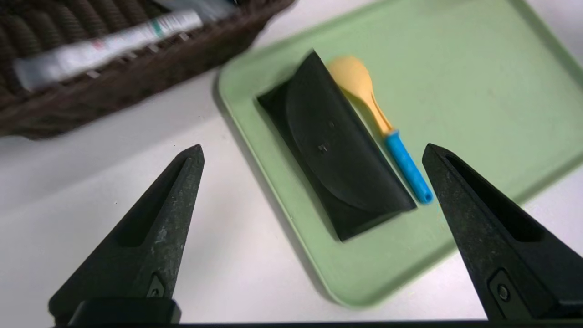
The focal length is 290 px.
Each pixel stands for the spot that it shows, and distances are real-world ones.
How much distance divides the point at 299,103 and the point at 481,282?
20.5 centimetres

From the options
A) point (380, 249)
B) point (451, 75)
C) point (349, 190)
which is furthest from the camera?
point (451, 75)

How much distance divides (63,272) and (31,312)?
3.6 centimetres

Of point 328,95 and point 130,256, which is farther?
point 328,95

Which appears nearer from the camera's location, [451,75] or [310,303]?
[310,303]

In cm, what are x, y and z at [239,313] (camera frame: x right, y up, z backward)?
(-4.2, -13.0, -25.1)

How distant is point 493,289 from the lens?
0.079 m

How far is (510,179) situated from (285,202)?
0.237m

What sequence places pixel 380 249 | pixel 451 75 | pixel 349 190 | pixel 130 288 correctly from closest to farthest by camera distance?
pixel 130 288
pixel 349 190
pixel 380 249
pixel 451 75

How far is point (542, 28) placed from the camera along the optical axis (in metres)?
0.352

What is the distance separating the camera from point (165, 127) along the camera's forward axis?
0.939ft

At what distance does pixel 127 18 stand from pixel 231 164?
0.617 ft

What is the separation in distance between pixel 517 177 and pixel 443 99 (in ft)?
0.366

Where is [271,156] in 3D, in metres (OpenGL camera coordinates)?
(-0.017, 0.006, -0.284)

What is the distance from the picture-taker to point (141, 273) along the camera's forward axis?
0.066m

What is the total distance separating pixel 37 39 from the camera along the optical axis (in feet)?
0.933

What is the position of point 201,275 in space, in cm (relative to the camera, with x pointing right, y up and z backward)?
(-7.6, -10.0, -25.6)

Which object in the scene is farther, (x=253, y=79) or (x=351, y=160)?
(x=253, y=79)

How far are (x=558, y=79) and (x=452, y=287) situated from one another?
0.276 metres

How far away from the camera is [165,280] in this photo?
3.14 inches

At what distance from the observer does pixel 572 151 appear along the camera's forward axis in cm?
31.8

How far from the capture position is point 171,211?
0.084 metres

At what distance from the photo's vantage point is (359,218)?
0.254 m
